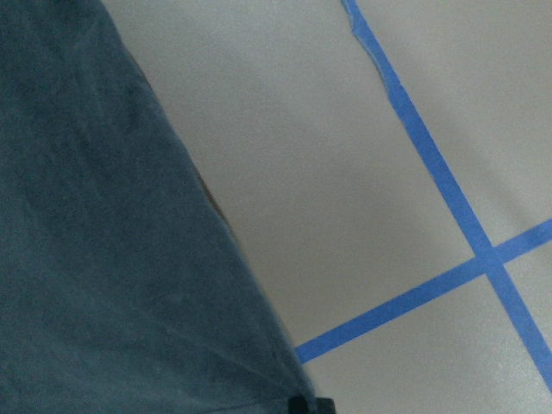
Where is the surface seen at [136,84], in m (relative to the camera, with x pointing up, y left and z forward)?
(0.068, 0.080, 0.226)

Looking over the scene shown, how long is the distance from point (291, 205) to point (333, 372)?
0.095 m

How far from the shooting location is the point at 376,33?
8.49 inches

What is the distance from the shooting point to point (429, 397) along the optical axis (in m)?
0.215

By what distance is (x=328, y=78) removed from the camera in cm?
21.9

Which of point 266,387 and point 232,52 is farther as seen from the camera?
point 232,52

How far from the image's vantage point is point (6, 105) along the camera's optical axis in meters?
0.224

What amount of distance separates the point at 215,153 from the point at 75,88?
0.086 m

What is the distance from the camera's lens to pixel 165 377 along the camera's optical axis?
8.24 inches

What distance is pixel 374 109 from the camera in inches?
8.51

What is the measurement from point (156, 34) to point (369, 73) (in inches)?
4.86

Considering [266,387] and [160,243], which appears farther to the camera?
[160,243]

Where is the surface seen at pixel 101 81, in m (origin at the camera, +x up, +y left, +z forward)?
(0.070, 0.099, 0.224)

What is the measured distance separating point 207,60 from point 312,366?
0.597 feet

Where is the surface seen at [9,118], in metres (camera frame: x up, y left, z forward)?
(0.049, 0.151, 0.224)

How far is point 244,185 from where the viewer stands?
225mm

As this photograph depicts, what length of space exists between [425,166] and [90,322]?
0.200 meters

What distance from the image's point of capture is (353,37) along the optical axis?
21.7 cm

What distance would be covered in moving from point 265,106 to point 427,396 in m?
0.182

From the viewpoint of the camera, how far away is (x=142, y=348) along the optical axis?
21.2 centimetres
